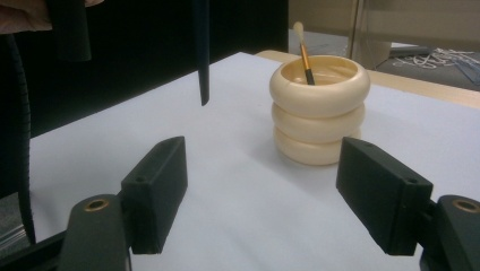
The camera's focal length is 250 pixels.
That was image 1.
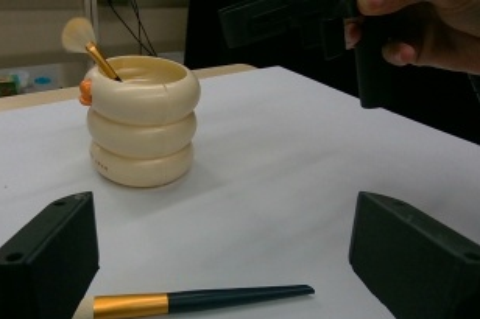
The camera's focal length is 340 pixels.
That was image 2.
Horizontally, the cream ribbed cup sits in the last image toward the left.
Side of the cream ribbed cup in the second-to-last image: right.
